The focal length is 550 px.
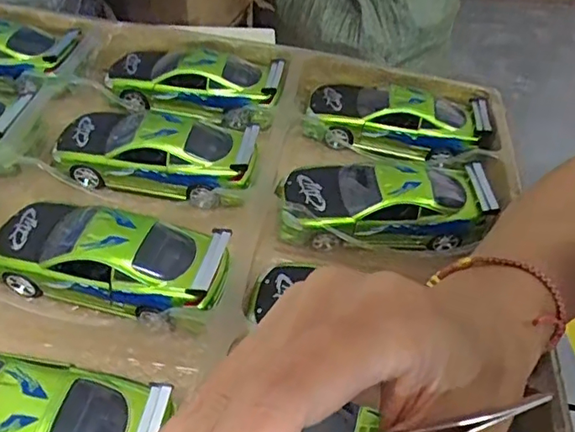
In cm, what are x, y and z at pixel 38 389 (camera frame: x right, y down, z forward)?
(-10.2, 7.1, 22.7)

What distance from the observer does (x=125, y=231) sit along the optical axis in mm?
287

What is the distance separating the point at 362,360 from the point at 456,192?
25.2 cm

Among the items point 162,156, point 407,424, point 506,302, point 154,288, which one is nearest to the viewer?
point 407,424

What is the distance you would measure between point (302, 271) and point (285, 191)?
0.213 feet

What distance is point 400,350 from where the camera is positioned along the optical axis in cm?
13.3

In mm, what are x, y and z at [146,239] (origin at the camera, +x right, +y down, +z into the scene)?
(-75, 13, 293)

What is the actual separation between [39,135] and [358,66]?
0.229m

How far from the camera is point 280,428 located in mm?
114

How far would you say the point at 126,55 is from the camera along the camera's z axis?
1.387 feet

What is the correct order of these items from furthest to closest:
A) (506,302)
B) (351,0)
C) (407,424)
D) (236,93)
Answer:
(351,0), (236,93), (506,302), (407,424)

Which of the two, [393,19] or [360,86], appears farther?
[393,19]

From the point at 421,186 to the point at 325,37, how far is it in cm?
83.0

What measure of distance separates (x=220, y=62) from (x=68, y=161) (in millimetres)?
133

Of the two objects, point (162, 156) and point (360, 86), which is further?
point (360, 86)

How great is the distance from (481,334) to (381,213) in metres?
0.173

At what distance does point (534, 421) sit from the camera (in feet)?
0.775

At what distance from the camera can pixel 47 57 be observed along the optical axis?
39.6 centimetres

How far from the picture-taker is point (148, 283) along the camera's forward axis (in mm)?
278

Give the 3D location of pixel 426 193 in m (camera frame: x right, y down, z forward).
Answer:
(0.084, -0.013, 0.334)

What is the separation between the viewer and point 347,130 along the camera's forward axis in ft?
1.298

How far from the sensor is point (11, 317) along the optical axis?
293 mm

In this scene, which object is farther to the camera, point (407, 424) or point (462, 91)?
point (462, 91)
